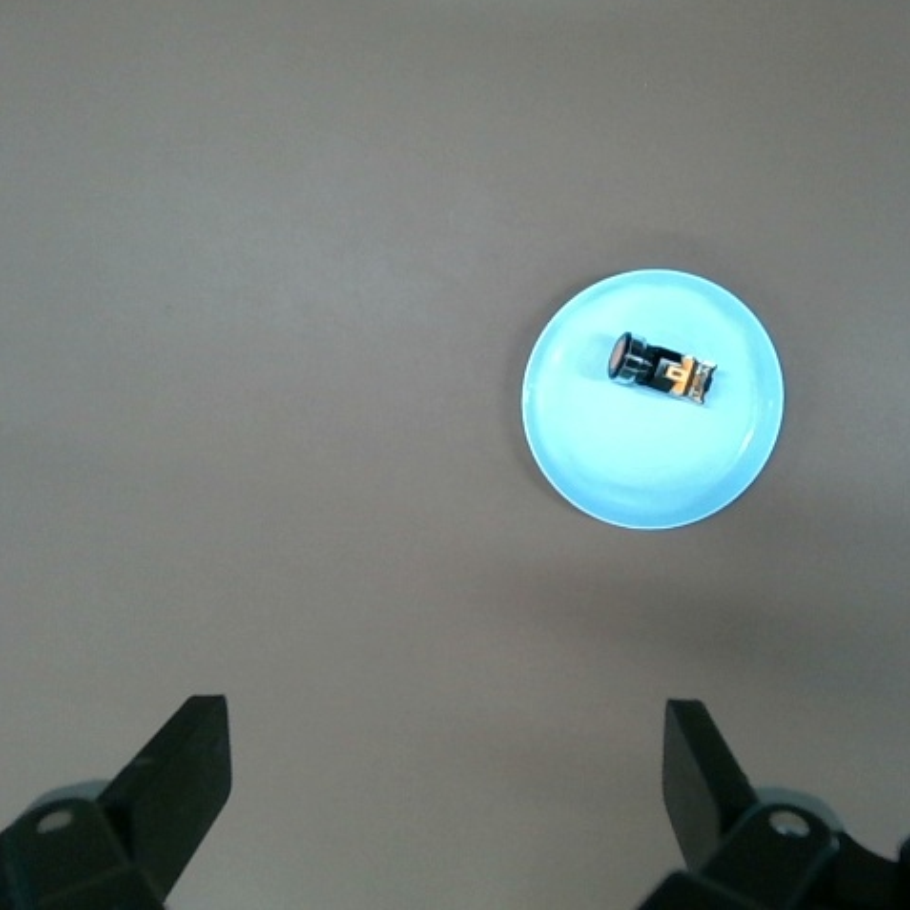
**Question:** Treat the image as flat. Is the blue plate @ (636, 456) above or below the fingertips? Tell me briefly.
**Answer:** In the image, the blue plate @ (636, 456) is above the fingertips.

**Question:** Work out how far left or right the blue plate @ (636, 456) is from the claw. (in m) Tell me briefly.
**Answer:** About 0.116 metres right, I think.

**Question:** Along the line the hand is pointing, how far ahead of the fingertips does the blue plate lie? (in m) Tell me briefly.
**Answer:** Looks like 0.388 metres.

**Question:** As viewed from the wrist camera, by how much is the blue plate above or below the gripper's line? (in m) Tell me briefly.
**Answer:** A correction of 0.031 metres up.

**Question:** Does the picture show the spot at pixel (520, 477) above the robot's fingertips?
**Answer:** Yes.

